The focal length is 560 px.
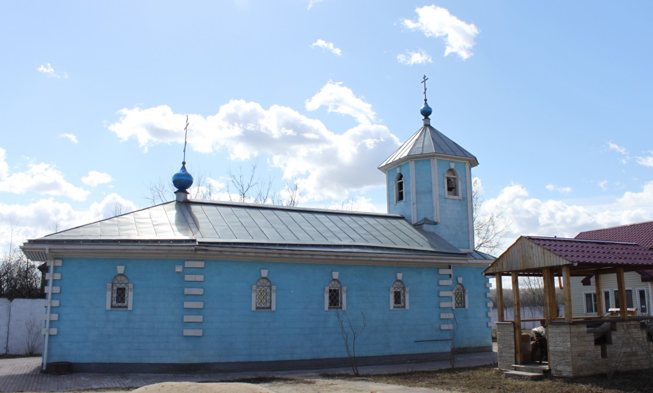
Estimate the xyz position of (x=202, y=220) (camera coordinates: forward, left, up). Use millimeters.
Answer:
(17109, 3769, -734)

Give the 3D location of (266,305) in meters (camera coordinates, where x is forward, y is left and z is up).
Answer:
(15.91, 1.71, -3.08)

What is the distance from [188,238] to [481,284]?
35.3 feet

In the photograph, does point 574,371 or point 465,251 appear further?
point 465,251

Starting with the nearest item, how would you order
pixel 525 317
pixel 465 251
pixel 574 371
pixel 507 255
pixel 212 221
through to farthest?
pixel 574 371 < pixel 507 255 < pixel 212 221 < pixel 465 251 < pixel 525 317

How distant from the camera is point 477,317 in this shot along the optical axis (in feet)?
64.7

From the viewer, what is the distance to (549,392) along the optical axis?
11.0 m

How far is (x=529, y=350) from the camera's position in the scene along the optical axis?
45.4 ft

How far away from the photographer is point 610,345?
12898 millimetres

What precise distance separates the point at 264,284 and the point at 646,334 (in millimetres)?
9870

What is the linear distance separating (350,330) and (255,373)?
3346 mm

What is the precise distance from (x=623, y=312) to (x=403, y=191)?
1044 cm

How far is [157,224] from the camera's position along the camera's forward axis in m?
16.3

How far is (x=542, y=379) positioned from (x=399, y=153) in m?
12.2

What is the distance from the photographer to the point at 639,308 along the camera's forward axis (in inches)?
931

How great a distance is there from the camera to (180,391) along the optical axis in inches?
312

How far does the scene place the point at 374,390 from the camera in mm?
11664

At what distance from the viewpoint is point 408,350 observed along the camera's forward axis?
17.7 m

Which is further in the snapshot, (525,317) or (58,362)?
(525,317)

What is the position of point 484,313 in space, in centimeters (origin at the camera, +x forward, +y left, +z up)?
(1994, -561, -418)

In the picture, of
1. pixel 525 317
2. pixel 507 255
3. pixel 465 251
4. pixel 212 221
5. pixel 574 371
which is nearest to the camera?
pixel 574 371

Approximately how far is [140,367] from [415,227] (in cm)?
1131
